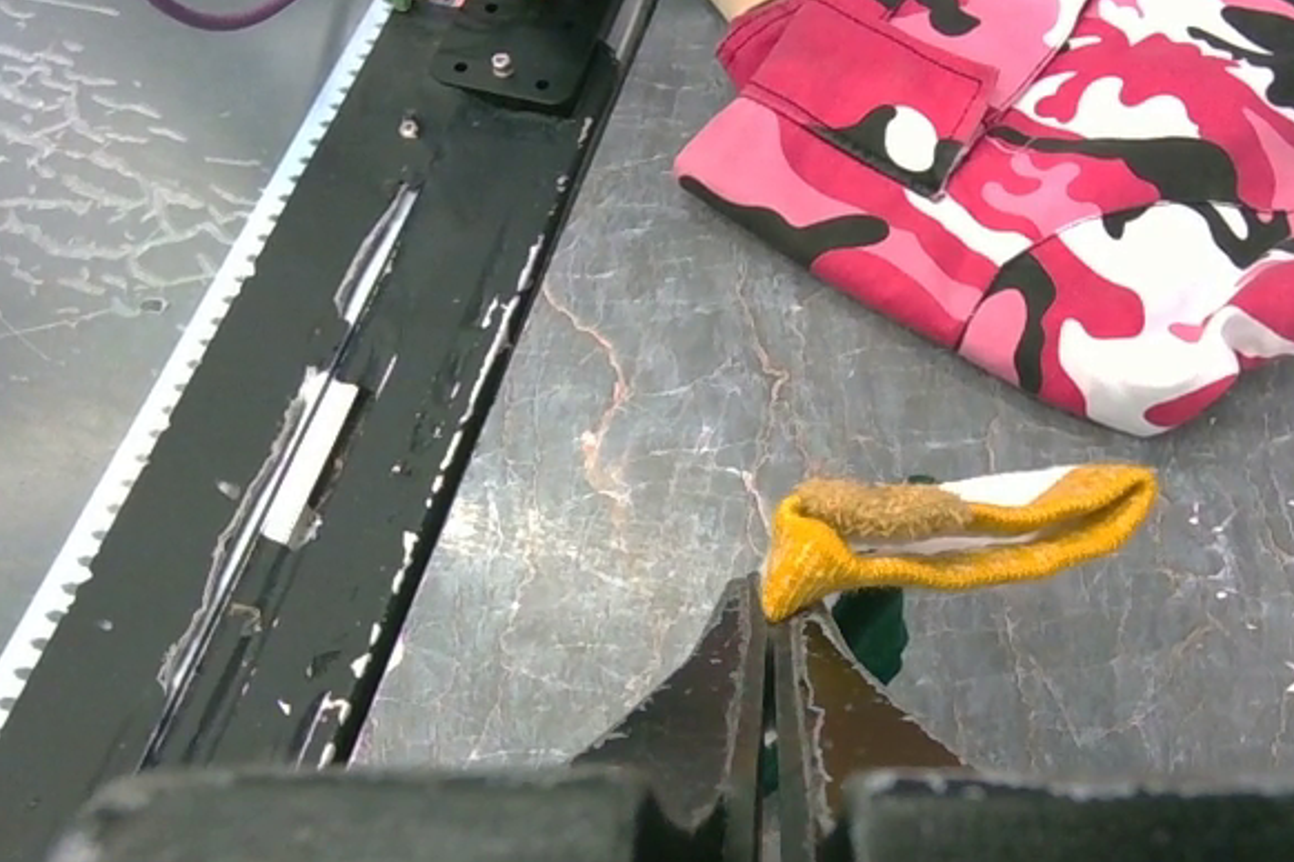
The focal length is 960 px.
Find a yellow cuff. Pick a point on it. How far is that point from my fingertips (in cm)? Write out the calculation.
Where the fingertips would meet: at (774, 598), depth ≈ 15.0 cm
Yellow cuff: at (1001, 529), depth ≈ 13.4 cm
Ahead = object depth - fingertip depth = 13.4 - 15.0 = -1.6 cm
Right of the fingertips ≈ 3.2 cm
Down from the fingertips ≈ -1.1 cm
Distance = √(ahead² + right² + down²) = √((-1.6)² + 3.2² + (-1.1)²) = 3.7 cm
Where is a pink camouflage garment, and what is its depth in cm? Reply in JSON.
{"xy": [1041, 141], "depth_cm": 41.3}
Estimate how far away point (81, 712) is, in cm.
33.6
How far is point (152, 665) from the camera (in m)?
0.343
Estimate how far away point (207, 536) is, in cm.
36.3
